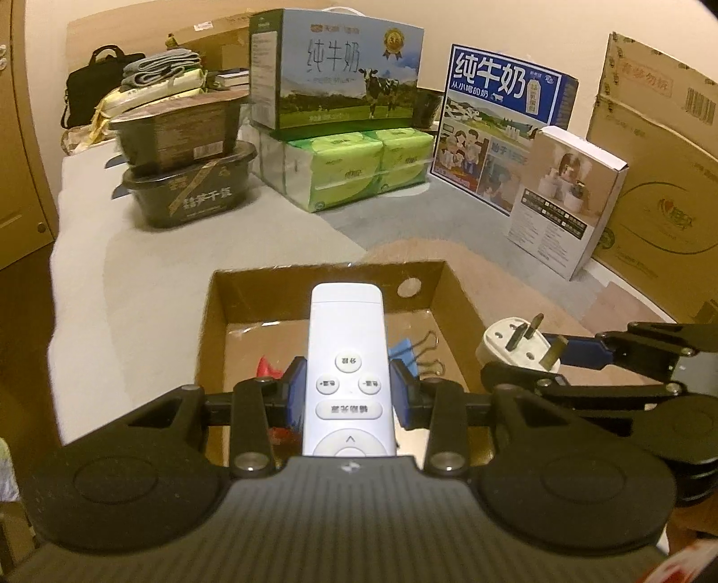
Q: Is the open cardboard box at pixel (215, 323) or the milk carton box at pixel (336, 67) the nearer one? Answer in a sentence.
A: In this photo, of the open cardboard box at pixel (215, 323) and the milk carton box at pixel (336, 67), the one closer to the camera is the open cardboard box.
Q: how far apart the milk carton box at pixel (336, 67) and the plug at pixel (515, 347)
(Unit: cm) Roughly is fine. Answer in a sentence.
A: The direct distance between the milk carton box at pixel (336, 67) and the plug at pixel (515, 347) works out to 45 centimetres.
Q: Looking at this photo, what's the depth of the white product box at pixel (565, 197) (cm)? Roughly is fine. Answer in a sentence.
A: The distance between the camera and the white product box at pixel (565, 197) comes out to 38 centimetres.
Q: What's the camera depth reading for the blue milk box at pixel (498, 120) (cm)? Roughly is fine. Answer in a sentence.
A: The blue milk box at pixel (498, 120) sits 48 centimetres from the camera.
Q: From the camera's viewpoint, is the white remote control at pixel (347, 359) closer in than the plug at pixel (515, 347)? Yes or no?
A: yes
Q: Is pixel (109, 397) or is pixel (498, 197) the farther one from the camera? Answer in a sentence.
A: Depth comparison of pixel (109, 397) and pixel (498, 197): the farther is pixel (498, 197).
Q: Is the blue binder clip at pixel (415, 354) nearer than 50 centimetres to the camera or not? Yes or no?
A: yes
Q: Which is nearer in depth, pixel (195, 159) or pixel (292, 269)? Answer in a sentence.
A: Comparing pixel (195, 159) with pixel (292, 269), the nearer to the camera is pixel (292, 269).
